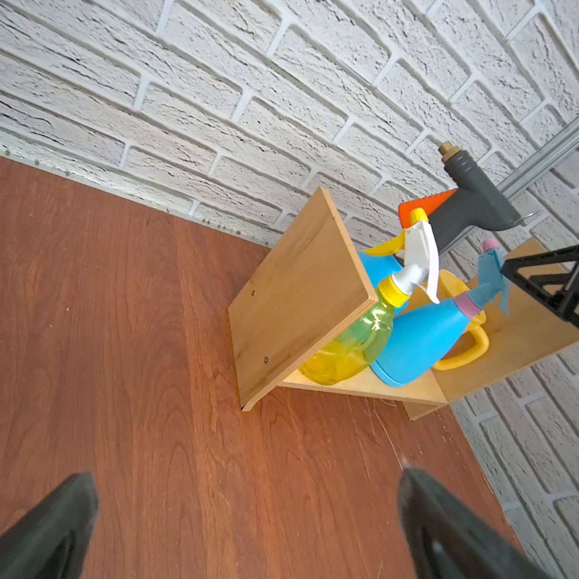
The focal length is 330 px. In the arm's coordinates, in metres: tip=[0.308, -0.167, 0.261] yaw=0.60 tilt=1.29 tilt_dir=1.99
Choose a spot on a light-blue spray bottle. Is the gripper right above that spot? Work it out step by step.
Light-blue spray bottle: at (429, 328)
Spot straight below the gripper: (83, 577)
Offset right in the picture ≈ 0.312 m
Offset up in the picture ≈ 0.233 m
Picture right, in the arm's axes = (cos(yaw), sin(yaw)) = (cos(0.60), sin(0.60)) = (0.825, 0.565)
Picture up, in the arm's axes = (-sin(yaw), cos(yaw)) = (-0.565, 0.825)
Move = offset right × picture right + offset up × picture up = 0.312 × (0.825, 0.565) + 0.233 × (-0.565, 0.825) = (0.126, 0.369) m
Goal = tip + move = (0.308, -0.167) + (0.126, 0.369) = (0.434, 0.202) m
Length of the move = √(0.126² + 0.369²) = 0.390 m
Lined up (within 0.02 m)? 0.390 ≥ 0.02, so no
